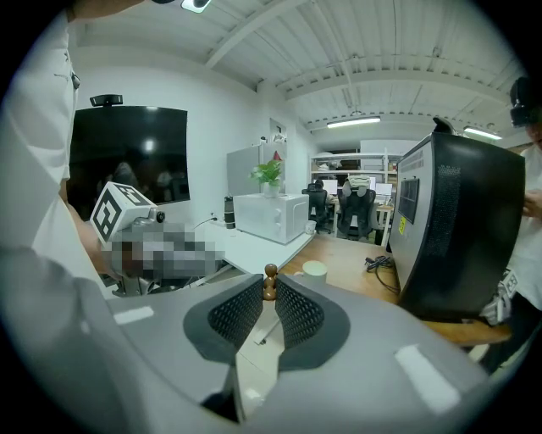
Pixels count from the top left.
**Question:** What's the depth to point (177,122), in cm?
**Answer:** 70.2 centimeters

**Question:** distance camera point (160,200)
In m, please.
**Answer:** 0.734 meters

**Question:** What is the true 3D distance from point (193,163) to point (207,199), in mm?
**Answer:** 415 millimeters

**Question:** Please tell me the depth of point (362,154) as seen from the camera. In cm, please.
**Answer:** 257.2 centimeters

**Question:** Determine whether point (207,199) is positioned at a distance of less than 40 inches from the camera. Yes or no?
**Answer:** no

